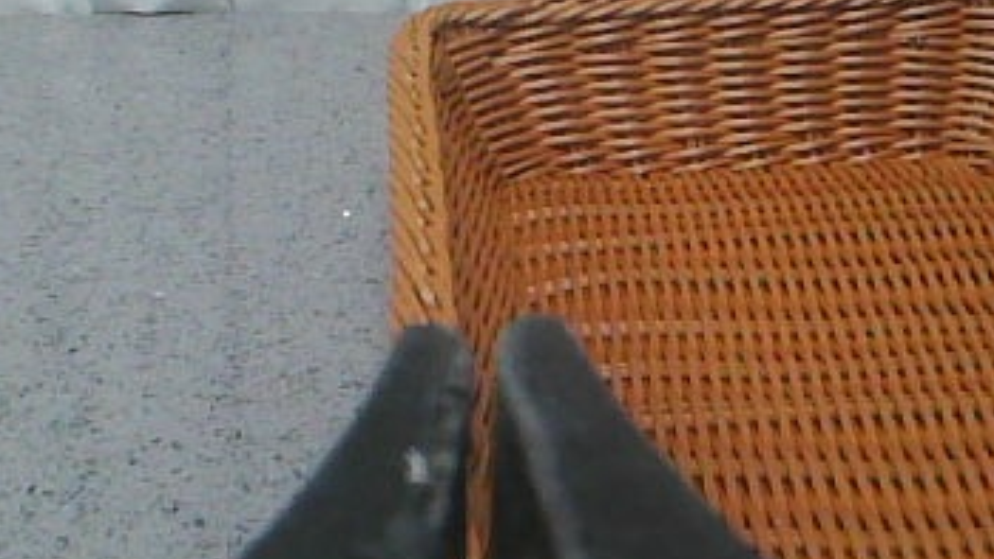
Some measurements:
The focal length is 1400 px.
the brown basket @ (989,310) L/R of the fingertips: right
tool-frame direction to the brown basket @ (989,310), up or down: down
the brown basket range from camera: 16 inches
